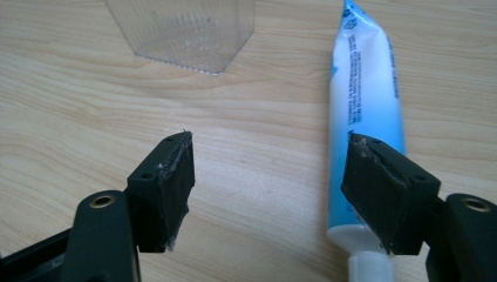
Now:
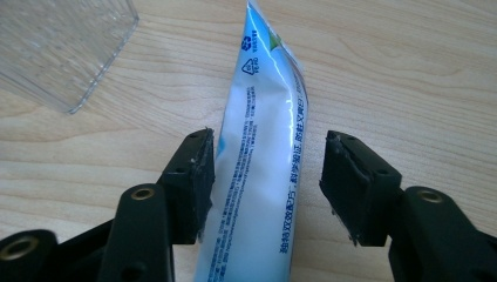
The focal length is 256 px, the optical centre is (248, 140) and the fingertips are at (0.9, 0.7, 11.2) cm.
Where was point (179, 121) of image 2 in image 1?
[293, 76]
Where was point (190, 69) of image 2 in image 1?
[294, 51]
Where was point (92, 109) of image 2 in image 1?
[231, 72]
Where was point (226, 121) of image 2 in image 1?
[335, 59]
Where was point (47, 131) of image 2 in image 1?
[203, 83]
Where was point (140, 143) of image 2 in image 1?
[267, 88]
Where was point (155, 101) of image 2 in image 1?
[274, 67]
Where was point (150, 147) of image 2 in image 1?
[275, 90]
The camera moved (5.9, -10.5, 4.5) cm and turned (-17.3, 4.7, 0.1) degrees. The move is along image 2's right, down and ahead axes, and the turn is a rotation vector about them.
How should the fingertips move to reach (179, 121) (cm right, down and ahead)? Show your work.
Same point in image 1: (293, 76)
Lens distortion: small
Corrected for the turn = (293, 76) rotated by (17.3, -4.7, -0.1) degrees = (276, -15)
Shift in y = -15 - 121 = -136 px
Pixels from centre = -15 - 140 = -155 px
Depth = (focal length * move down - pixels from centre * move ahead) / shift = (256 * (-10.5) - (-155) * 4.5) / (-136) = (-2688 - (-697.5)) / (-136) = -1990.5 / (-136) = 14.6 cm
Right of the camera = (x - centre x) * depth / focal length = (179 - 248) * 14.6 / 256 = -3.9 cm
Down from the camera = (y - centre y) * depth / focal length = (121 - 140) * 14.6 / 256 = -1.1 cm
From the fingertips = (right, down, depth) - fingertips = (-3.9, -1.1, 14.6) - (0.9, 0.7, 11.2) = (-4.8, -1.8, 3.4) cm
Between the fingers? no
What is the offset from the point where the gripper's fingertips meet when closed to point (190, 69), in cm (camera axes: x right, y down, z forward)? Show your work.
Same point in image 1: (294, 51)
Lens distortion: small
Corrected for the turn = (294, 51) rotated by (17.3, -4.7, -0.1) degrees = (278, -47)
Shift in y = -47 - 69 = -116 px
Pixels from centre = -47 - 140 = -187 px
Depth = (focal length * move down - pixels from centre * move ahead) / shift = (256 * (-10.5) - (-187) * 4.5) / (-116) = (-2688 - (-841.5)) / (-116) = -1846.5 / (-116) = 15.9 cm
Right of the camera = (x - centre x) * depth / focal length = (190 - 248) * 15.9 / 256 = -3.6 cm
Down from the camera = (y - centre y) * depth / focal length = (69 - 140) * 15.9 / 256 = -4.4 cm
From the fingertips = (right, down, depth) - fingertips = (-3.6, -4.4, 15.9) - (0.9, 0.7, 11.2) = (-4.5, -5.1, 4.7) cm
Between the fingers? no
